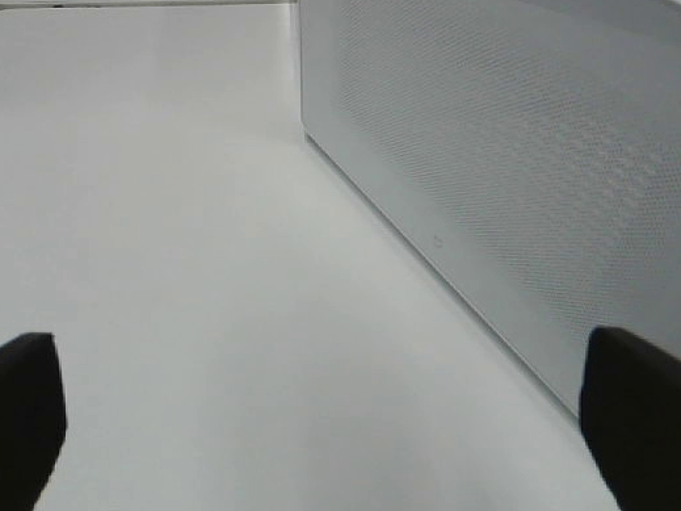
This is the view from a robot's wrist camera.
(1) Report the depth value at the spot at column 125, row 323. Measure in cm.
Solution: ~41.9 cm
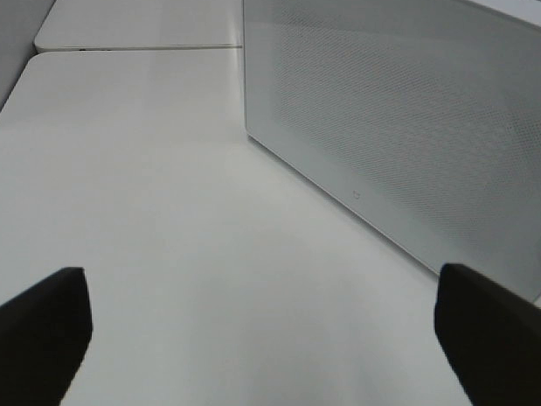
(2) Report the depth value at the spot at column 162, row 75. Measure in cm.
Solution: ~61.2 cm
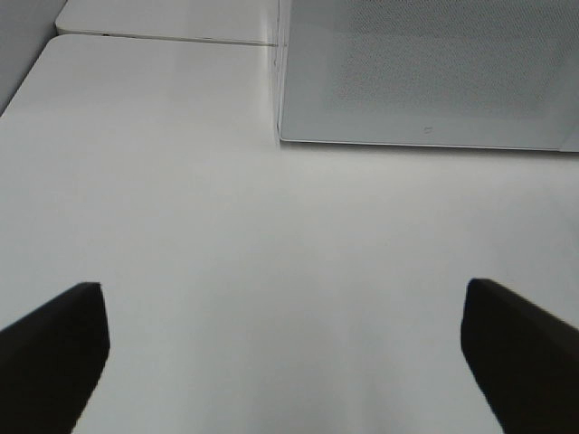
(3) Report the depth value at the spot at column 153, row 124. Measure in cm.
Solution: ~53.3 cm
